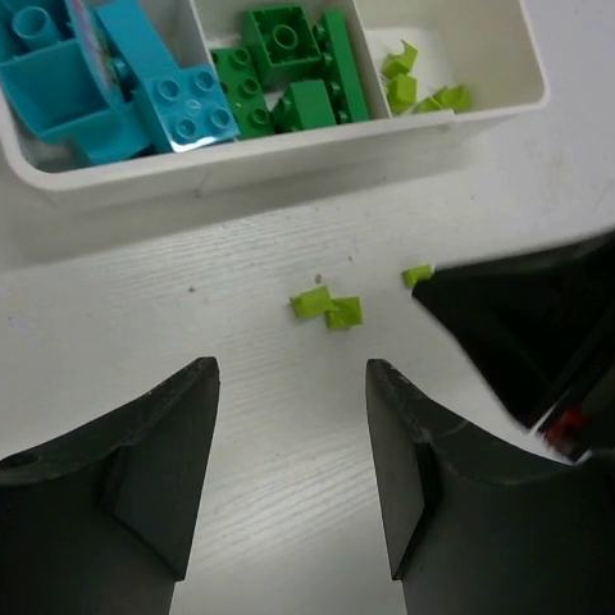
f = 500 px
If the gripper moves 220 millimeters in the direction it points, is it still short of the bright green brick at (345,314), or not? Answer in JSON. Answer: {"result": false}
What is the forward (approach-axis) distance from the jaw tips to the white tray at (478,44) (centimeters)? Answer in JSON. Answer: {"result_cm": 24.5}
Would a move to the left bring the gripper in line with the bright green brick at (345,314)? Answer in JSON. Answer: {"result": false}
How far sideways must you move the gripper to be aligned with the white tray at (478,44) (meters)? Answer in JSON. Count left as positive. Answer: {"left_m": -0.107}
